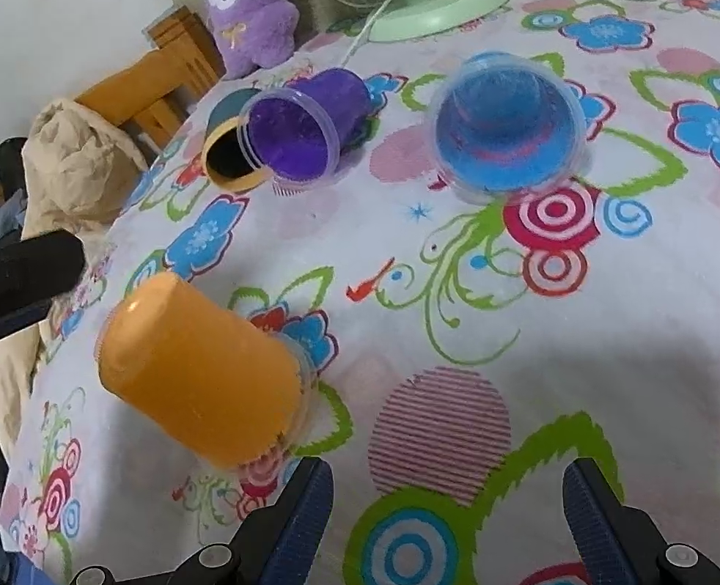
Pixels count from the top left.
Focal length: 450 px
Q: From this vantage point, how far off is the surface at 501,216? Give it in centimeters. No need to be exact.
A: 22 centimeters
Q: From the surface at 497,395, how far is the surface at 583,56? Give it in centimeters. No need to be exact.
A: 29 centimeters
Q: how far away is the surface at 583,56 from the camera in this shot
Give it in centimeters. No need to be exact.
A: 29 centimeters
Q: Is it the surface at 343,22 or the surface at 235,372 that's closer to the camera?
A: the surface at 235,372
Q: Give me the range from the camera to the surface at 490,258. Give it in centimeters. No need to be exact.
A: 21 centimeters
